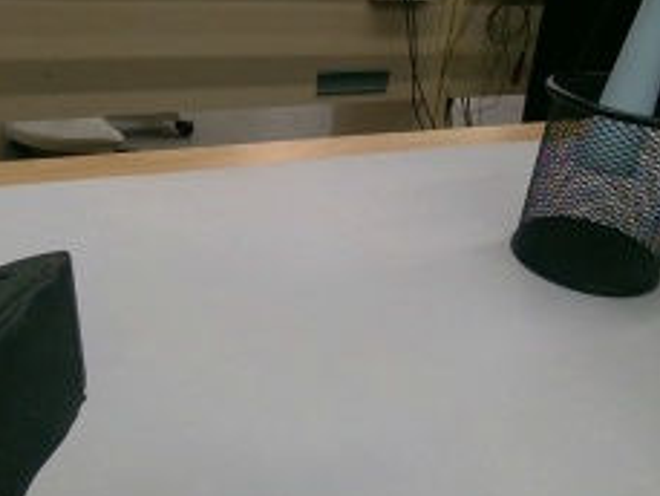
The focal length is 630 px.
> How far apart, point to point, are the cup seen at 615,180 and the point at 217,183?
240 millimetres.
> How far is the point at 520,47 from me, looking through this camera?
1788 millimetres.
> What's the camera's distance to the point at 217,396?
241 millimetres.
